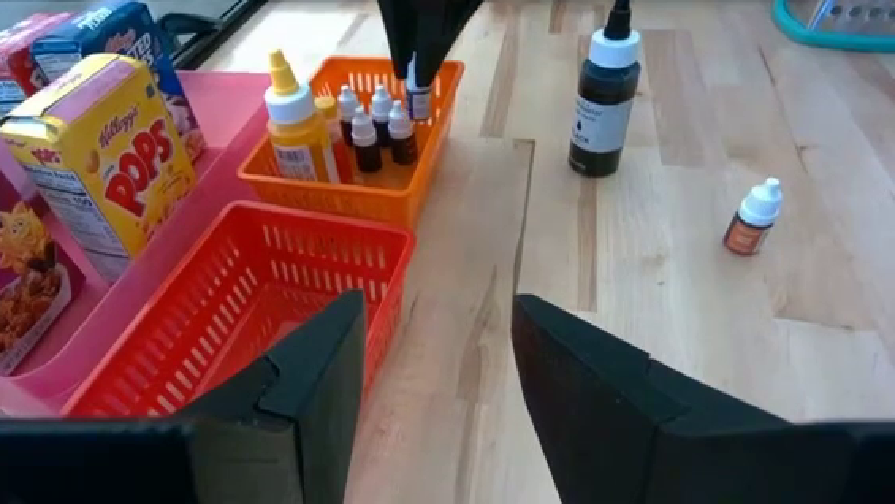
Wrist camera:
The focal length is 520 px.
If the orange basket at (278, 257) were nudged away from the picture's centre line, which way would it travel, right or left?
Left
If the image is split into two equal columns numbered 0 and 1 from the left, which holds the black bottle at (612, 68), column 1 or column 0?
Column 1
